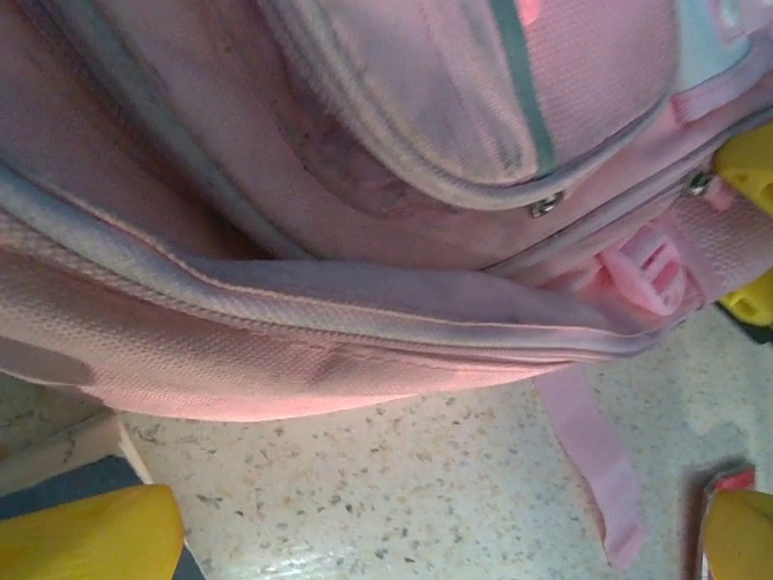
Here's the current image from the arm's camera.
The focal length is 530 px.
Q: Seen from the wrist camera, if the arm fetches the buckle at (649,271) and brings it back to the gripper's starting point, is the trip out a move to the left?
A: No.
Q: When handing tools across in bottom-to-top image order, which of the loose pink strap at (595,473) or the buckle at (649,271) passes over last?
A: The buckle.
Q: Does the loose pink strap at (595,473) fall inside the right half of the frame?
A: Yes.
